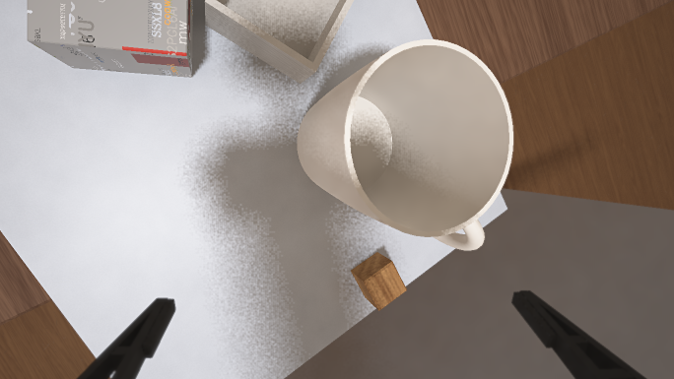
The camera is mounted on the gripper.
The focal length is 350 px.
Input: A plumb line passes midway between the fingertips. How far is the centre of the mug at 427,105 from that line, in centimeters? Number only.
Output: 8.1
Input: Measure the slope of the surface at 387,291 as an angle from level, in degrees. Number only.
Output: 0
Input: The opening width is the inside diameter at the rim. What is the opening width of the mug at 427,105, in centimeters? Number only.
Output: 8.8
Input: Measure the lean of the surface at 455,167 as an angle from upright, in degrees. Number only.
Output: 3
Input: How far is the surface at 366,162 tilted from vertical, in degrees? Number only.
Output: 90
